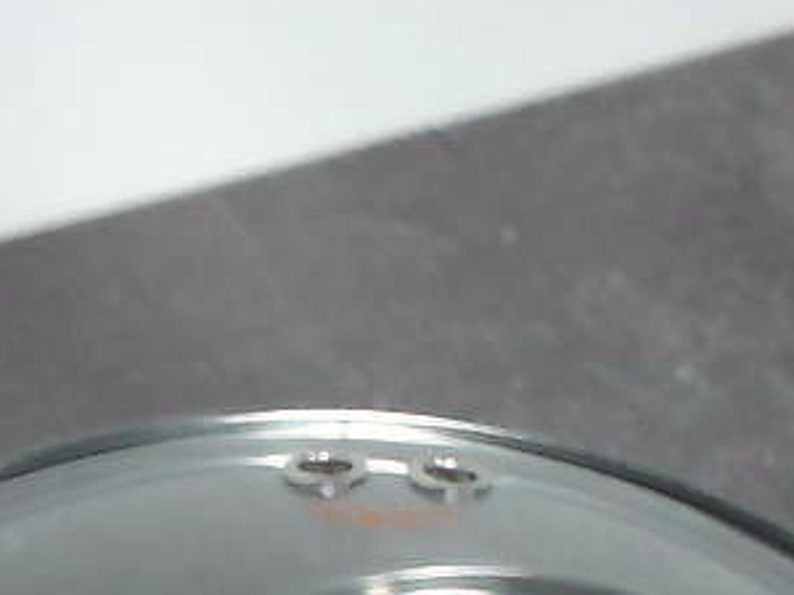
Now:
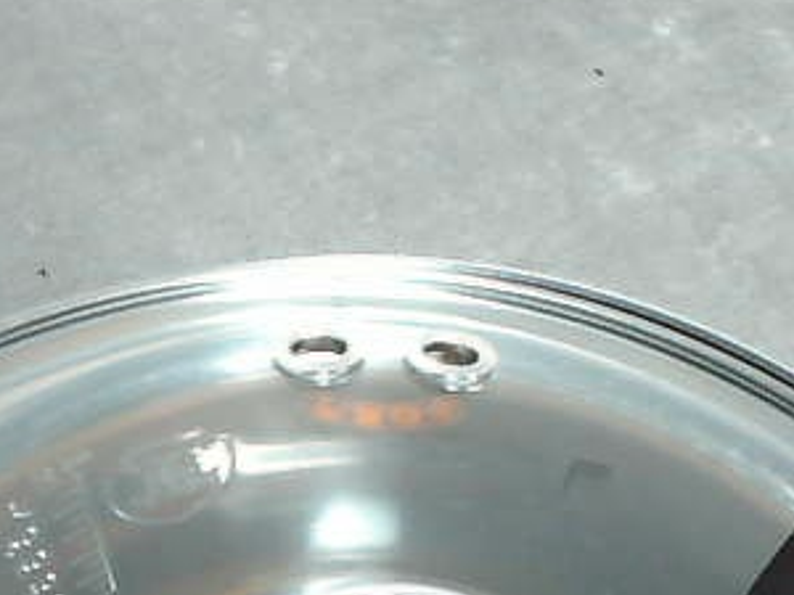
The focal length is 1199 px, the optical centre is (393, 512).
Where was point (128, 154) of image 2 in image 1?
hidden
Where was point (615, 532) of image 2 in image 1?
out of view
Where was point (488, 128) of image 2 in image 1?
hidden
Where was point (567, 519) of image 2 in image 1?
out of view
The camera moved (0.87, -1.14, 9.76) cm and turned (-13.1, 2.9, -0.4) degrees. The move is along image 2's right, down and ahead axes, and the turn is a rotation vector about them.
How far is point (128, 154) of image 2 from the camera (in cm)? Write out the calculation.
Match in image 1: hidden, so can't triangulate
Depth: about 43.4 cm
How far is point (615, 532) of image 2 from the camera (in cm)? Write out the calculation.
Match in image 1: out of view, so can't triangulate
Depth: about 18.4 cm
